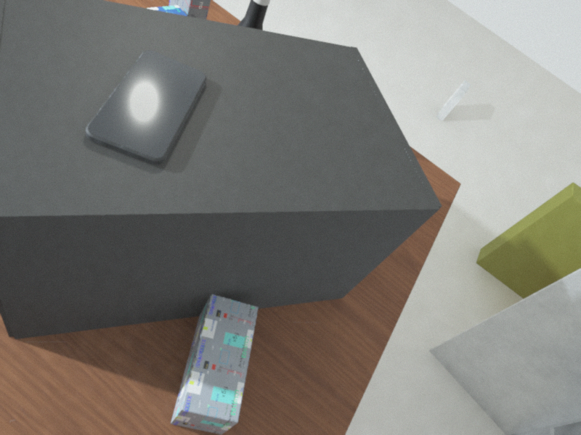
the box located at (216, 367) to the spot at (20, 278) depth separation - 9.5cm
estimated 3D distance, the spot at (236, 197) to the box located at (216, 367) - 20.4cm
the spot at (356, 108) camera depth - 54.6cm
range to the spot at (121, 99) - 39.7cm
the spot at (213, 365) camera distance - 47.4cm
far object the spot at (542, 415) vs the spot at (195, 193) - the spot at (542, 415)
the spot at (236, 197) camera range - 39.2cm
